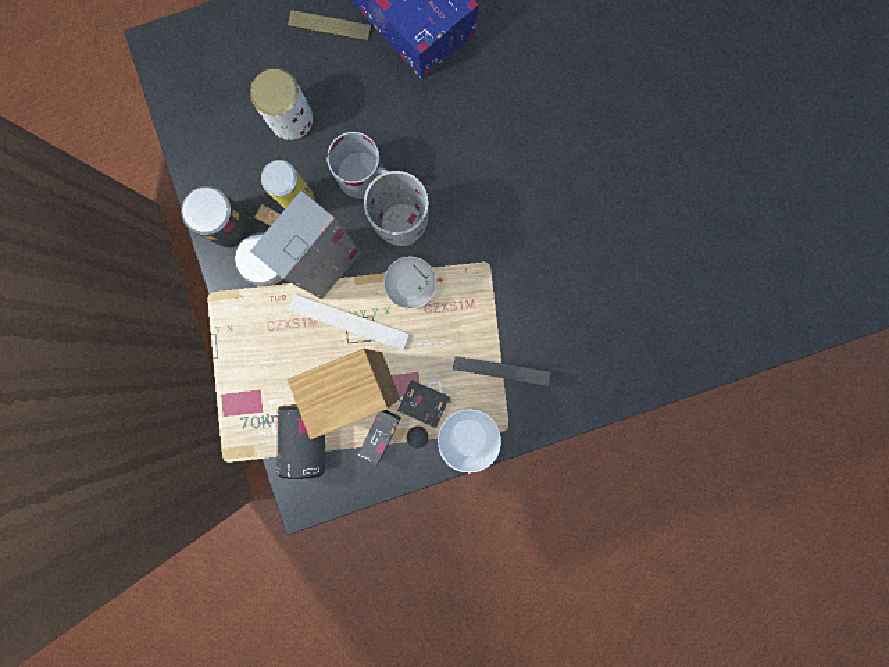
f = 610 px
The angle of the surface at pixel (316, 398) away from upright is 90°.
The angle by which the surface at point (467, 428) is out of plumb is 89°.
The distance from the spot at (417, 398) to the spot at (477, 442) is 124 millimetres.
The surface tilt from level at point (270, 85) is 0°.
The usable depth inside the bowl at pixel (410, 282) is 31 millimetres.
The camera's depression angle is 87°.
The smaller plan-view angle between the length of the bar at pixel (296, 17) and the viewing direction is 80°.
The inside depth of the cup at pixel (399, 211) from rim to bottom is 135 millimetres.
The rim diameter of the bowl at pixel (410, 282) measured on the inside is 83 millimetres.
